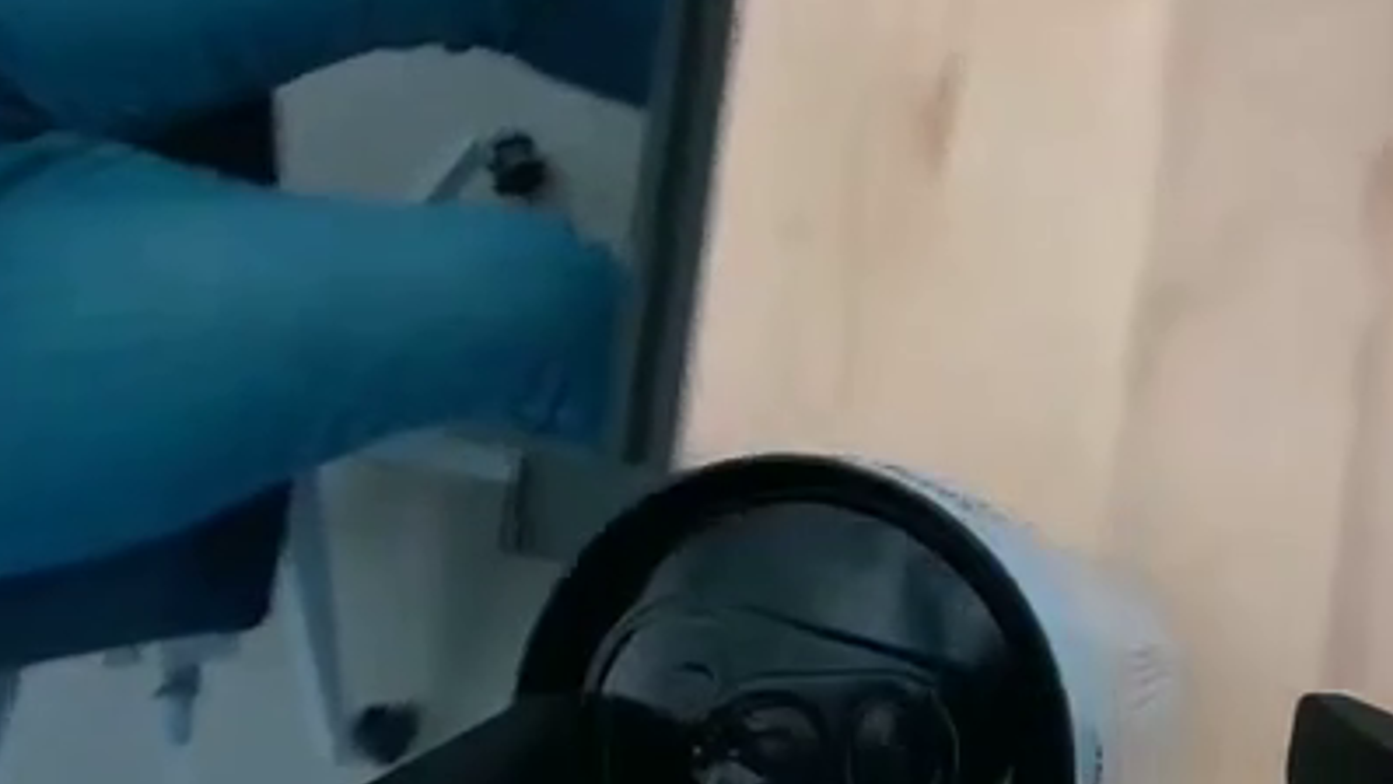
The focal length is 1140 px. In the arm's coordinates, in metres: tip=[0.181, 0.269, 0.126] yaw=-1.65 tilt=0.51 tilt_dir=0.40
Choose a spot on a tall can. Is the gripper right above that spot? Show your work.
Tall can: at (876, 680)
Where the gripper would land: (946, 733)
Error right in the picture ≈ -0.004 m
Error up in the picture ≈ 0.006 m
Picture right, in the arm's axes = (cos(yaw), sin(yaw)) = (cos(-1.65), sin(-1.65)) = (-0.079, -0.997)
Picture up, in the arm's axes = (-sin(yaw), cos(yaw)) = (0.997, -0.079)
Move = error right × picture right + error up × picture up = -0.004 × (-0.079, -0.997) + 0.006 × (0.997, -0.079) = (0.006, 0.004) m
New position = tip + move = (0.181, 0.269) + (0.006, 0.004) = (0.187, 0.273) m
Length of the move = √(0.006² + 0.004²) = 0.007 m
Lined up (within 0.02 m)? 0.007 < 0.02, so yes
